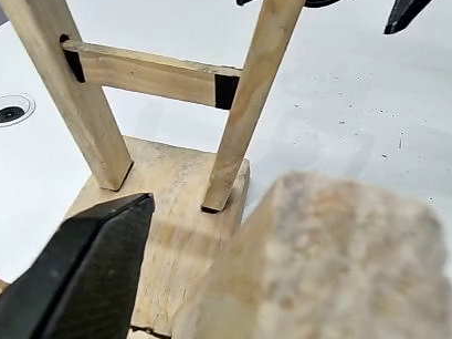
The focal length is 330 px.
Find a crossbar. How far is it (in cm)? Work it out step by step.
Pixel: (151, 74)
Endpoints: (145, 94), (152, 54)
Apparent span = √((152 − 145)² + (94 − 54)²) = 41 px
Real span ≈ 2.4 cm
Depth = focal length × real span ÷ apparent span = 330 × 2.4 ÷ 41 = 19.3 cm
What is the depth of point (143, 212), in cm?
9.4
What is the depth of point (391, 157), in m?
0.38
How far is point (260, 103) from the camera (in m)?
0.20
